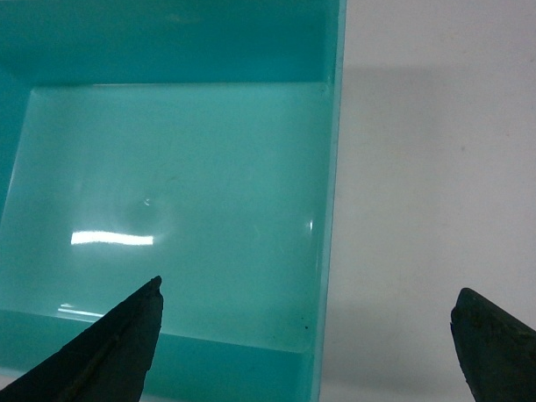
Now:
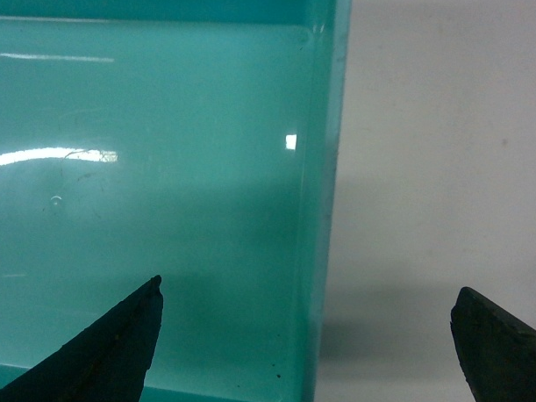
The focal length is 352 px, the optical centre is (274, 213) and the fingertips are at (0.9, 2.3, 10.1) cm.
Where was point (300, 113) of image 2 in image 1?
[318, 140]
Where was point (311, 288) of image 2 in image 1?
[322, 260]
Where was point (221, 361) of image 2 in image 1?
[261, 317]
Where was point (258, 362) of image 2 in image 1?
[290, 317]
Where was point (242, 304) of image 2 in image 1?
[278, 271]
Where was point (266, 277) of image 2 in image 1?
[295, 251]
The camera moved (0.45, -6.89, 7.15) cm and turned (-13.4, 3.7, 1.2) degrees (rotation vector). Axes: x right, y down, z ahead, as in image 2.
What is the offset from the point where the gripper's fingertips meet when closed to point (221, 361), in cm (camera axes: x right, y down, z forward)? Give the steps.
Match in image 1: (261, 317)
Lens distortion: small
Corrected for the turn = (261, 317) rotated by (13.4, -3.7, -1.2) degrees = (240, 233)
Disparity in y = 233 − 361 = -128 px
Pixels from centre = 233 − 213 = 20 px
Depth = (focal length × move down − pixels from centre × move ahead) ÷ disparity = (352 × (-6.89) − 20 × 7.15) ÷ (-128) = (-2425.28 − 143) ÷ (-128) = -2568.28 ÷ (-128) = 20.1 cm
Right of the camera = (x − centre x) × depth ÷ focal length = (221 − 274) × 20.1 ÷ 352 = -3.0 cm
Down from the camera = (y − centre y) × depth ÷ focal length = (361 − 213) × 20.1 ÷ 352 = 8.5 cm
From the fingertips = (right, down, depth) − fingertips = (-3.0, 8.5, 20.1) − (0.9, 2.3, 10.1) = (-3.9, 6.2, 10.0) cm
Between the fingers? no
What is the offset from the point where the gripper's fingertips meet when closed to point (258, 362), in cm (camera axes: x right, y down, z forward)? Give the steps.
Match in image 1: (290, 317)
Lens distortion: small
Corrected for the turn = (290, 317) rotated by (13.4, -3.7, -1.2) degrees = (268, 232)
Disparity in y = 232 − 362 = -130 px
Pixels from centre = 232 − 213 = 19 px
Depth = (focal length × move down − pixels from centre × move ahead) ÷ disparity = (352 × (-6.89) − 19 × 7.15) ÷ (-130) = (-2425.28 − 135.85) ÷ (-130) = -2561.13 ÷ (-130) = 19.7 cm
Right of the camera = (x − centre x) × depth ÷ focal length = (258 − 274) × 19.7 ÷ 352 = -0.9 cm
Down from the camera = (y − centre y) × depth ÷ focal length = (362 − 213) × 19.7 ÷ 352 = 8.3 cm
From the fingertips = (right, down, depth) − fingertips = (-0.9, 8.3, 19.7) − (0.9, 2.3, 10.1) = (-1.8, 6.0, 9.6) cm
Between the fingers? no
